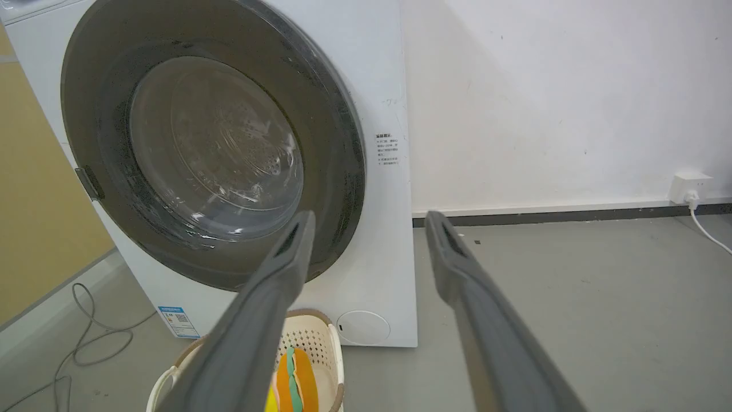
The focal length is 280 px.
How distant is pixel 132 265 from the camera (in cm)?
58.8

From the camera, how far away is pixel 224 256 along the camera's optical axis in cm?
50.6

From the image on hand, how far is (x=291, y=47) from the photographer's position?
31.4 cm

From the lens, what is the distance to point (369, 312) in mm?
562

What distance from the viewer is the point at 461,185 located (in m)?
0.958

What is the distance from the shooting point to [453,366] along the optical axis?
0.583 meters

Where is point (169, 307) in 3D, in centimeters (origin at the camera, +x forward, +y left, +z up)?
(63.9, 45.4, -24.2)

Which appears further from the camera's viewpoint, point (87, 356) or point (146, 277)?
point (87, 356)

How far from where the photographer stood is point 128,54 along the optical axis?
0.364 m

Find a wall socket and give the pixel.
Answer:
[689, 186]

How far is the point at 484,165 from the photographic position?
0.916 meters

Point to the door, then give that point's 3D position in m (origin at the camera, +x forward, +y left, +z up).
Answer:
(211,155), at (0.490, 0.270, 0.085)

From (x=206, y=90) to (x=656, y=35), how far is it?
1.087m

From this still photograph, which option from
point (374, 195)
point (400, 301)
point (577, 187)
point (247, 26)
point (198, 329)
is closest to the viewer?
point (247, 26)

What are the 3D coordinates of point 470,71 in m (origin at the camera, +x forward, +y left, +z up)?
(0.794, -0.301, 0.378)

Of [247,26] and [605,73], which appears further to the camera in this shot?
[605,73]

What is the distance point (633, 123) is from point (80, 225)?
6.093 ft

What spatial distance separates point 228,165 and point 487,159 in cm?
76.3

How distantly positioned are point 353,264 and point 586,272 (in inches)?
27.08
